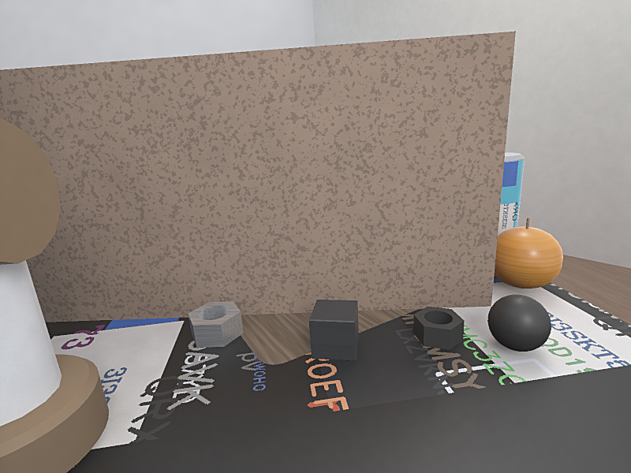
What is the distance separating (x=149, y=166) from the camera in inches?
11.78

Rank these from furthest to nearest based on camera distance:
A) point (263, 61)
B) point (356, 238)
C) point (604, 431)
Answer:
point (356, 238), point (263, 61), point (604, 431)

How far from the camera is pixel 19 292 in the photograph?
0.578ft

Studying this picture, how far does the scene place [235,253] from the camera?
0.319 meters

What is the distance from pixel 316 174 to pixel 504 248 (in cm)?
19.1

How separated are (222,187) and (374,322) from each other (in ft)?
0.562

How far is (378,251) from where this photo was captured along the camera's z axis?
1.028 ft

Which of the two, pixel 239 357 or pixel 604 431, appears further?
pixel 239 357

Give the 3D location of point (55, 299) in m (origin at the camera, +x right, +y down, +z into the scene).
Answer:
(-0.243, 0.059, 0.339)

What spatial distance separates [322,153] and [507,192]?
0.699 feet

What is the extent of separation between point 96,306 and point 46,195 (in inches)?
7.49

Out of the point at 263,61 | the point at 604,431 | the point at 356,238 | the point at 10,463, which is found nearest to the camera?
the point at 10,463

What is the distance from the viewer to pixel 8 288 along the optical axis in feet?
0.557

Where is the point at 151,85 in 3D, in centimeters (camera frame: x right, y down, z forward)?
(-12.7, -11.7, 28.1)

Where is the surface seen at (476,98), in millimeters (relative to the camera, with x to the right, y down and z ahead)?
(122, -104, 275)

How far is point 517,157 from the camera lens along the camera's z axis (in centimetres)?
37.2

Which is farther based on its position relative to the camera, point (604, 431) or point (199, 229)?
point (199, 229)

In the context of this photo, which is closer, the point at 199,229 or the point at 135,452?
the point at 135,452

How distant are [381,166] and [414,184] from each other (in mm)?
31

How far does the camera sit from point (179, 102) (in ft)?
0.930

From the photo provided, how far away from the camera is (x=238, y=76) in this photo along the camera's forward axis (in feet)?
0.907

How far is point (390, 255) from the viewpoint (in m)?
0.314

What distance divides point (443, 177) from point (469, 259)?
0.076 meters
